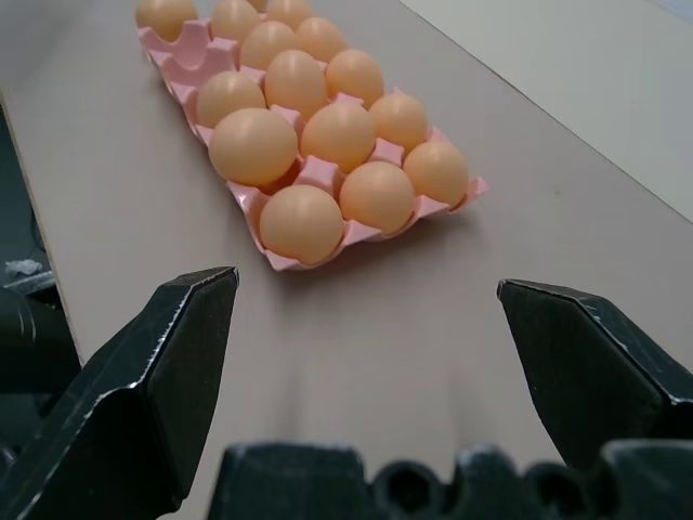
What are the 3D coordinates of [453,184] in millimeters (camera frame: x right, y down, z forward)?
(61, -41, 235)

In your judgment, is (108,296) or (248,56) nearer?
(108,296)

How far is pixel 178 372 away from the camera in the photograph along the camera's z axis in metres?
0.064

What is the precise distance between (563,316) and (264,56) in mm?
264

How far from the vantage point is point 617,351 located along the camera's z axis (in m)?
0.064

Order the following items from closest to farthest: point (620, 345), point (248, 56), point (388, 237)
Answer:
1. point (620, 345)
2. point (388, 237)
3. point (248, 56)

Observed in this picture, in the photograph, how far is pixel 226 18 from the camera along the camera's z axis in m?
0.306

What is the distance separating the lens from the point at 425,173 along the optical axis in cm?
23.1

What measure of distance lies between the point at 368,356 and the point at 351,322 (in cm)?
2.0

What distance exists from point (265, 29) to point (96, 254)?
18.2 centimetres

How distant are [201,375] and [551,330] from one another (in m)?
0.065

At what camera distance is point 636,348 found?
0.064 m

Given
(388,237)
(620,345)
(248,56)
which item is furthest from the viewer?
(248,56)

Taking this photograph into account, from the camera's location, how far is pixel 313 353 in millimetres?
194

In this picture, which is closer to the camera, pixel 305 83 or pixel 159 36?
pixel 305 83

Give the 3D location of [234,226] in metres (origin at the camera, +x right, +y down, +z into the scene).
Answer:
(-0.060, -0.018, 0.241)

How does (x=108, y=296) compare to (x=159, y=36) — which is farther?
(x=159, y=36)

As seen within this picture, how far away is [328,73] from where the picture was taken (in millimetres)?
279

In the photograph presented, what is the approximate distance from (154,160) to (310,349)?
0.538ft

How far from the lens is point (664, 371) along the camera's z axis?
60 millimetres

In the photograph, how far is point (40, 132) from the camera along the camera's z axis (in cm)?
27.1

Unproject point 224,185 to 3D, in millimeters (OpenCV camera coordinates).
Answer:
(-72, -45, 262)

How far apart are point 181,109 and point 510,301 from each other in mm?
284
